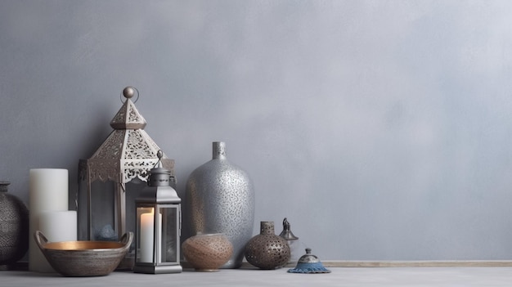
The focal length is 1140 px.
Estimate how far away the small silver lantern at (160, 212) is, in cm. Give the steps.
Edges: (158, 150), (158, 273)
Actual size ≈ 24.7 cm
Apparent size = 273 − 150 = 123 px
Depth = focal length × actual size ÷ apparent size = 1140 × 24.7 ÷ 123 = 228.9 cm
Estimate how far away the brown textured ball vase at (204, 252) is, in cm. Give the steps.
Edges: (182, 252), (233, 252)
Actual size ≈ 10.2 cm
Apparent size = 233 − 182 = 51 px
Depth = focal length × actual size ÷ apparent size = 1140 × 10.2 ÷ 51 = 228.0 cm
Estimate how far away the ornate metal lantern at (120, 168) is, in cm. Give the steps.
Edges: (130, 86), (88, 239)
Actual size ≈ 33.3 cm
Apparent size = √((130 − 88)² + (239 − 86)²) = 159 px
Depth = focal length × actual size ÷ apparent size = 1140 × 33.3 ÷ 159 = 238.8 cm
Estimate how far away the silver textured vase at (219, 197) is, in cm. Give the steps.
Edges: (223, 142), (222, 268)
Actual size ≈ 26.2 cm
Apparent size = √((223 − 222)² + (268 − 142)²) = 126 px
Depth = focal length × actual size ÷ apparent size = 1140 × 26.2 ÷ 126 = 237.0 cm
